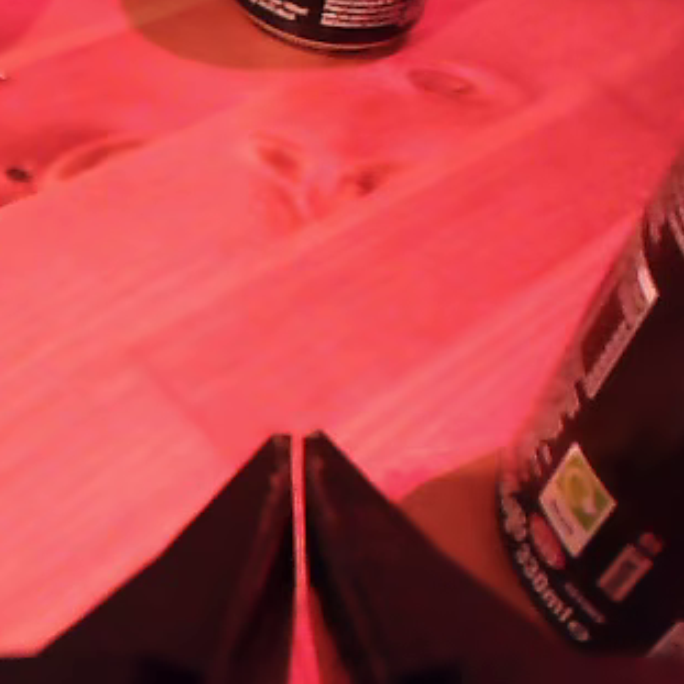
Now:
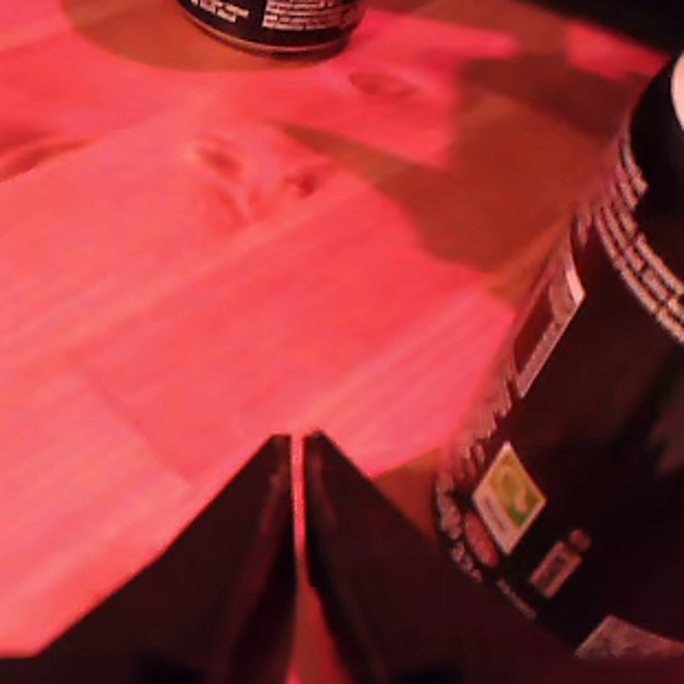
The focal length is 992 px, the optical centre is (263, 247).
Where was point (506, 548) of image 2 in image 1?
[574, 551]
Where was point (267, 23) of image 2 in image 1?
[325, 20]
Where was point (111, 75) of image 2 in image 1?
[170, 74]
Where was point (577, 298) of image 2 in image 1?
[649, 297]
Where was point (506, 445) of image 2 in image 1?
[574, 446]
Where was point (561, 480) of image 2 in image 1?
[632, 482]
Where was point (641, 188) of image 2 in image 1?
out of view
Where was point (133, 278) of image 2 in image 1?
[193, 275]
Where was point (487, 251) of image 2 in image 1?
[549, 250]
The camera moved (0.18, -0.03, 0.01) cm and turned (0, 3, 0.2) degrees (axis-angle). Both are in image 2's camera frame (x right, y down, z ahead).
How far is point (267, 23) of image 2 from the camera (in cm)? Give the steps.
In image 1: (325, 20)
Lens distortion: small
Corrected for the turn = (325, 20) rotated by (0, -3, -0.2) degrees = (272, 20)
Parallax in x = 272 - 267 = 5 px, too small to triangulate
Estimated depth ≈ 29.5 cm
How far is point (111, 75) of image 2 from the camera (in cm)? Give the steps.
In image 1: (170, 74)
Lens distortion: small
Corrected for the turn = (170, 74) rotated by (0, -3, -0.2) degrees = (117, 73)
Parallax in x = 117 - 111 = 6 px, too small to triangulate
Estimated depth ≈ 28.5 cm
